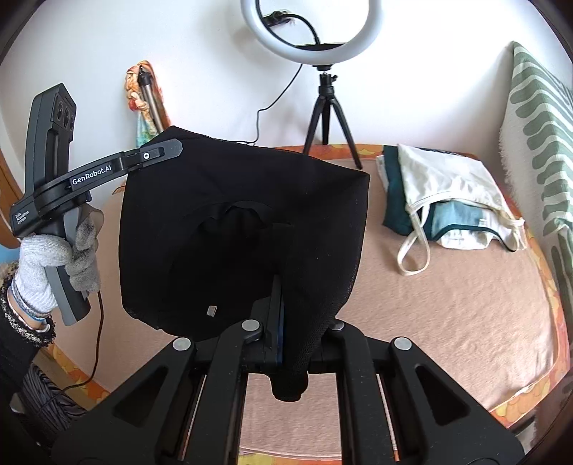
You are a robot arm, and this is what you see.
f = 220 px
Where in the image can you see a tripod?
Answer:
322,89
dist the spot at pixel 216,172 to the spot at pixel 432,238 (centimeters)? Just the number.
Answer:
29.0
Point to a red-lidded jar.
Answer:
Not in the image
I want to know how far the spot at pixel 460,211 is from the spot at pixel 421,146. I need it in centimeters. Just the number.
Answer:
31.1
